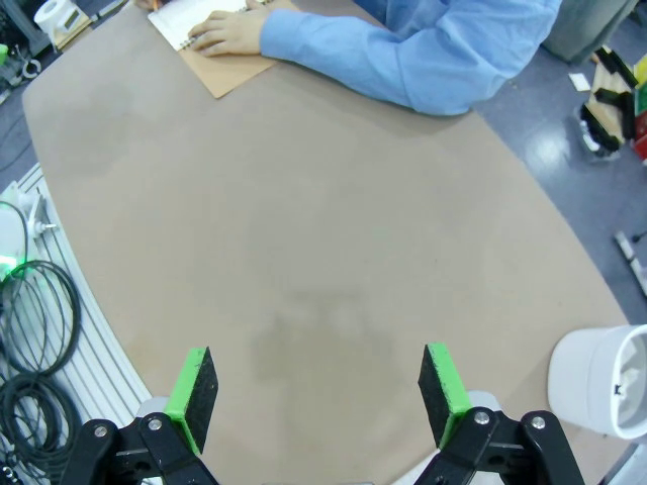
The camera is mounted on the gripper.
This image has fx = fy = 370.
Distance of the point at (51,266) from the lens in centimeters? The image puts the point at (51,266) at a depth of 55.9 cm.
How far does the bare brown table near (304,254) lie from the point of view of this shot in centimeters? In this image, the depth of the bare brown table near (304,254) is roughly 44.7 cm.
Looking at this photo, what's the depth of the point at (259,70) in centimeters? Measured from the camera, the point at (259,70) is 50.0 cm away.
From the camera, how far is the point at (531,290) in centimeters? From where the picture was taken, the point at (531,290) is about 43.7 cm away.
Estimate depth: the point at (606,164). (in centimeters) From where the picture was taken, the point at (606,164) is about 144.4 cm away.
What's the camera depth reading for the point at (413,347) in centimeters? The point at (413,347) is at a depth of 42.4 cm.
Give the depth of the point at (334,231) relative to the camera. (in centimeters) The image puts the point at (334,231) at a depth of 45.2 cm.
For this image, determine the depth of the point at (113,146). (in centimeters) The depth of the point at (113,146) is 47.9 cm.
